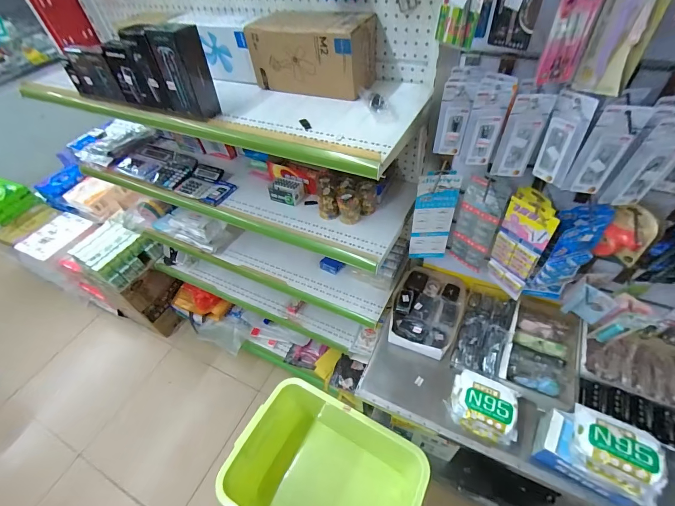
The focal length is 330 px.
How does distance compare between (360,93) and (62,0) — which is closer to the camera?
(360,93)

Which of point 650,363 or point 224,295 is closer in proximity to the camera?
point 650,363

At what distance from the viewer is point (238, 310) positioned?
1.78m

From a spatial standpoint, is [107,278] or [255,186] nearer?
[255,186]

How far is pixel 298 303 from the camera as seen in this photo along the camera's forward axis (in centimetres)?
137.1

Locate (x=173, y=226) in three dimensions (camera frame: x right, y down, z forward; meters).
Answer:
(-0.648, -0.101, 1.299)

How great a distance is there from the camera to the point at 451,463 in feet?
3.97

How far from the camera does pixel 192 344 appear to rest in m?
1.92

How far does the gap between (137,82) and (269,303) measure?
36.02 inches

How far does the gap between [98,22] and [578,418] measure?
1.91 metres

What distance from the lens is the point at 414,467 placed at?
1067 mm

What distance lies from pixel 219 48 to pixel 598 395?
50.83 inches

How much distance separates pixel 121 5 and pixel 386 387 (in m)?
1.48

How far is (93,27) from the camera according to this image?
4.037 ft

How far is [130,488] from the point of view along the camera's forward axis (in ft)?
4.99

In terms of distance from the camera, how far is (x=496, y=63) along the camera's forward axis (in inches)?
24.13

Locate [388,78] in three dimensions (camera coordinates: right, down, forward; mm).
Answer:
(129, -443, 847)

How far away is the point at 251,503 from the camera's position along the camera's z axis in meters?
1.10

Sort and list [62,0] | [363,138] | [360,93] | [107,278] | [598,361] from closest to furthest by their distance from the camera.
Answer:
[363,138] → [360,93] → [598,361] → [62,0] → [107,278]

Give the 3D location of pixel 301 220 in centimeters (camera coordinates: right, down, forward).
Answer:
(-10.2, -9.1, 93.9)

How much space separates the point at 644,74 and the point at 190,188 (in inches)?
43.75

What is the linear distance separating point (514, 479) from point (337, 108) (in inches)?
54.59

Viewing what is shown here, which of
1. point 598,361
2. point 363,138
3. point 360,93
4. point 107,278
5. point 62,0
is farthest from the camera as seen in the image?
point 107,278
